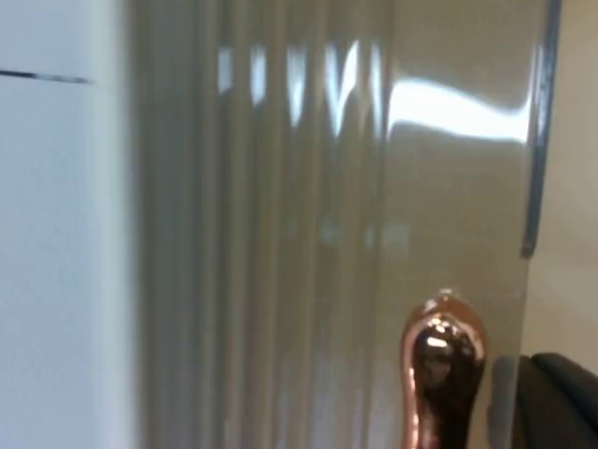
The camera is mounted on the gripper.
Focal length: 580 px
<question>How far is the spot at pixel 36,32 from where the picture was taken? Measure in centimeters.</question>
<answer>It's about 33.1 centimeters away.</answer>
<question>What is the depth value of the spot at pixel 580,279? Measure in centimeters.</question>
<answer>Estimated at 32.3 centimeters.</answer>
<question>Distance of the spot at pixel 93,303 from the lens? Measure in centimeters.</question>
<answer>Around 37.8 centimeters.</answer>
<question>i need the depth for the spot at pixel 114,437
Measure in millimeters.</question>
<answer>Looks like 391 millimeters.</answer>
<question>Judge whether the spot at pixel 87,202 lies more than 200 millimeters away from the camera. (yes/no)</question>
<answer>Yes</answer>
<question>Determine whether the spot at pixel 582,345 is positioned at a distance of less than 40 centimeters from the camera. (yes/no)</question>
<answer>Yes</answer>
